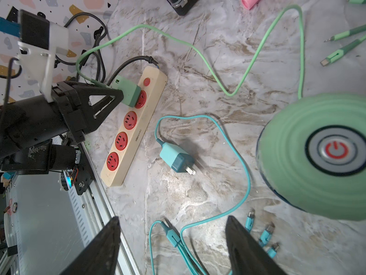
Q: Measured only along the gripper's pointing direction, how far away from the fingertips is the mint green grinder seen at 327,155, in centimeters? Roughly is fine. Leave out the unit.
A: 2
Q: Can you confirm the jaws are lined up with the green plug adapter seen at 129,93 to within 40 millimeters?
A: nope
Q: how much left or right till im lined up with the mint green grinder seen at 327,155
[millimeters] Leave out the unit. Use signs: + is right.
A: 94
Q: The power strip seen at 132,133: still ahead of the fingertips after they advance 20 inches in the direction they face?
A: nope
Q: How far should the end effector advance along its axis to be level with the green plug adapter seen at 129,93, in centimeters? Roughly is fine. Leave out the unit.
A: 23
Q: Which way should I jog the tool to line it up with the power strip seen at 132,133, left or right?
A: left
